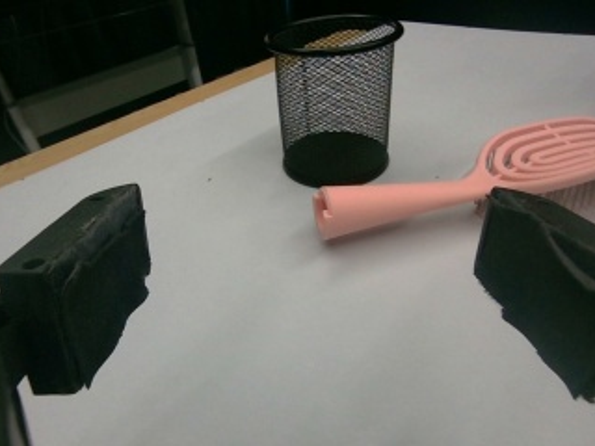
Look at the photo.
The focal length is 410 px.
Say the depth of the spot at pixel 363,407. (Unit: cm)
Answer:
16.4 cm.
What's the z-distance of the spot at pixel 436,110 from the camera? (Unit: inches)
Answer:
15.5 in.
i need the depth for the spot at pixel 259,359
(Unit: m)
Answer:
0.185 m.
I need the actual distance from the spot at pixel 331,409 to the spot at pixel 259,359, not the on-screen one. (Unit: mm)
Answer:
40 mm.
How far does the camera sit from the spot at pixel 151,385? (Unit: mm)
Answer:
178 mm.
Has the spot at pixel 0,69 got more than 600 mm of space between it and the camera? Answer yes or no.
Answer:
Yes.
